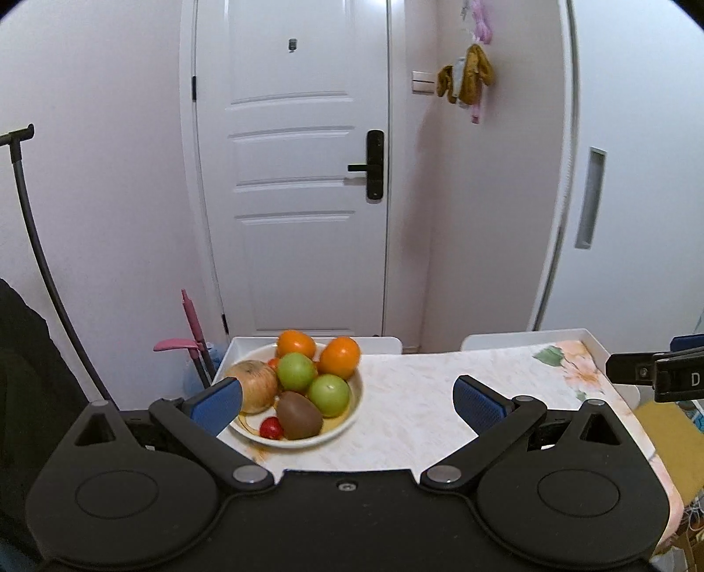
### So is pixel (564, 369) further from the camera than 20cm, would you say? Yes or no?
yes

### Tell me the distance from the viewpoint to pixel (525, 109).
51.3cm

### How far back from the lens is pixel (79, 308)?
61.1cm

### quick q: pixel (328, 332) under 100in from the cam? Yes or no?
yes

